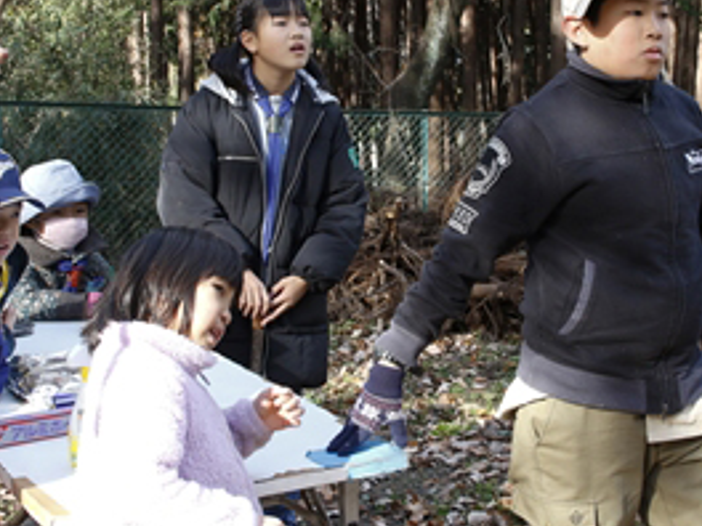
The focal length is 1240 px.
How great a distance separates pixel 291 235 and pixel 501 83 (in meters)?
19.6

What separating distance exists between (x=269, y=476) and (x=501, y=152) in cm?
95

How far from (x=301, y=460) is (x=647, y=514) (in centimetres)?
89

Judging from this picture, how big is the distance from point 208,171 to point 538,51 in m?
17.7

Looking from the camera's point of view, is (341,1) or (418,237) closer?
(418,237)

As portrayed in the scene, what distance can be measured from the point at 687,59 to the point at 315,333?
17153mm

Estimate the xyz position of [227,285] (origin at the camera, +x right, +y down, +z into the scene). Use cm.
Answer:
(-26, 5, 269)

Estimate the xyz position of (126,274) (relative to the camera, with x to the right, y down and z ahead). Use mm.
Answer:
(-481, 24, 2702)

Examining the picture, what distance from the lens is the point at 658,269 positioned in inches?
115

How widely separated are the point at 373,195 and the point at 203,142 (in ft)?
21.3

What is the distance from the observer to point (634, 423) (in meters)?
2.96

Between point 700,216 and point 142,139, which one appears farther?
point 142,139

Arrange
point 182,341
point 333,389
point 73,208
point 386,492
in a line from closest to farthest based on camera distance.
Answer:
point 182,341
point 73,208
point 386,492
point 333,389

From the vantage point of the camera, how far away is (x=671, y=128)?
303 centimetres

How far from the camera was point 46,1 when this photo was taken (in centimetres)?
1574

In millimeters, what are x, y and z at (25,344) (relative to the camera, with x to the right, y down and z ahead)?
(-1143, 282, 4453)

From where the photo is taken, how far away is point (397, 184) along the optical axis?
459 inches

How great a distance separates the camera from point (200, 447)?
8.69 feet

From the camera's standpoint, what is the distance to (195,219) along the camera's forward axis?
14.0 feet

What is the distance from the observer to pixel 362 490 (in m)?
5.77

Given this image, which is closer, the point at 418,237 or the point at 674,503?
the point at 674,503

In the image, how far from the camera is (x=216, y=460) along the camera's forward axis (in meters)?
2.66

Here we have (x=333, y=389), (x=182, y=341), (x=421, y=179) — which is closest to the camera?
(x=182, y=341)
